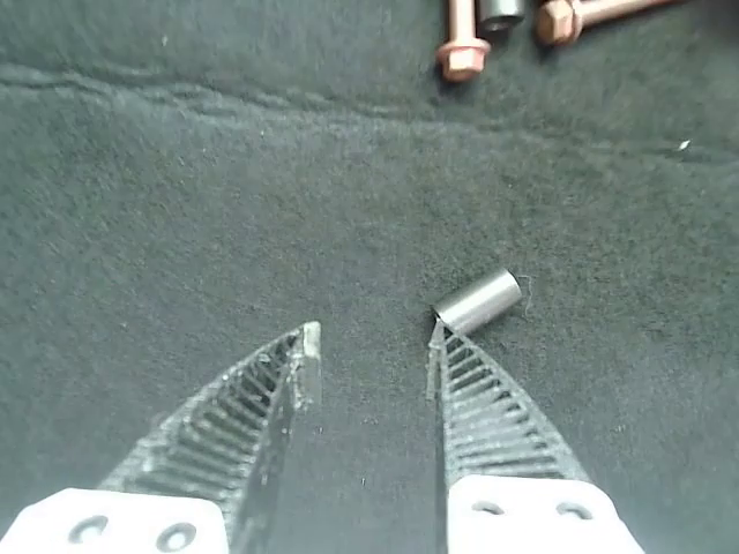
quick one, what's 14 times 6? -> 14 times 6 is 84.
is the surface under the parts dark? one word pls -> Yes
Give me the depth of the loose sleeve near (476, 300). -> 207 mm.
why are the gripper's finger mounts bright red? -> They aren't red, the mounts at the bottom of the frame are white.
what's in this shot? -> A two-fingered gripper with ribbed fingers is over a dark cloth surface, with a small metal cylinder by the right fingertip and some copper-coloured bolts and another cylindrical part at the top edge.
